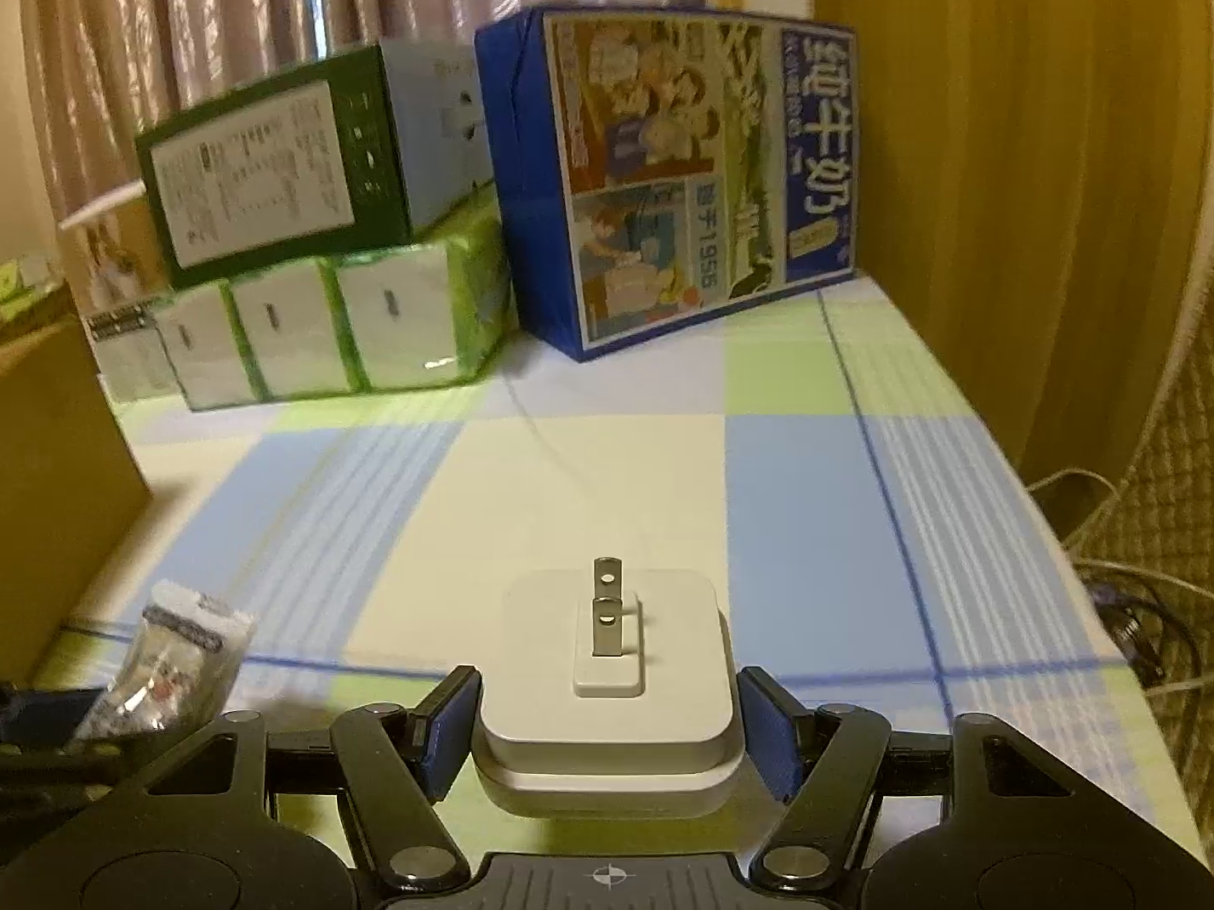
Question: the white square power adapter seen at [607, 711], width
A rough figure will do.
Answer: 49 millimetres.

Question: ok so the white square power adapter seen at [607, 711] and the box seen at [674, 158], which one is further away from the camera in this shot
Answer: The box.

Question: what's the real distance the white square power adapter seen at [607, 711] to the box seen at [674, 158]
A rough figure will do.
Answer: 360 millimetres.

